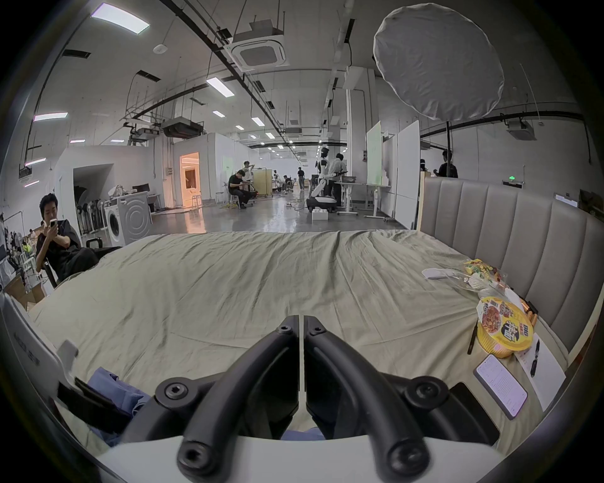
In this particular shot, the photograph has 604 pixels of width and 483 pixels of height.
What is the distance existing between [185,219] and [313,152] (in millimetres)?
5439

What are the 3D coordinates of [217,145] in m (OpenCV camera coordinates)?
(-3.408, -3.856, 5.979)

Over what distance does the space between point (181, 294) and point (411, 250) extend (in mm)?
873

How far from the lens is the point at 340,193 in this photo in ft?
13.757

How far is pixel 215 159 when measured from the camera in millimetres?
6033

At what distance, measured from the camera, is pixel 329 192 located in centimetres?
415.2

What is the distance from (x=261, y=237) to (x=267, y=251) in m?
0.200

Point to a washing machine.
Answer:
(127,218)

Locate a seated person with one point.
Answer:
(55, 234)

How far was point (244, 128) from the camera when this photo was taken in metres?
6.584

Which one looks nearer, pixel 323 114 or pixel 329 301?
pixel 329 301

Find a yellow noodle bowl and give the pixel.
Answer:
(504, 326)

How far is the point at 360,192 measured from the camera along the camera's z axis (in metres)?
5.281

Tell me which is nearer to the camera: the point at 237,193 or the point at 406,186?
the point at 406,186

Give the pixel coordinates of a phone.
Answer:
[500, 385]

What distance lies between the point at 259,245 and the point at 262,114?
24.791 ft

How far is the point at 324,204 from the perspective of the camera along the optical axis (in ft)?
12.994

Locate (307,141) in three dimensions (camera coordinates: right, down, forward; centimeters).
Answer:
(22.4, -421.7, 679.2)

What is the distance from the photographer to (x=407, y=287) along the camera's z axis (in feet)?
1.490

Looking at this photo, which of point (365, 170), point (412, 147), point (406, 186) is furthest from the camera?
point (365, 170)

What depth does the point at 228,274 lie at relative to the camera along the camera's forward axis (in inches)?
21.59
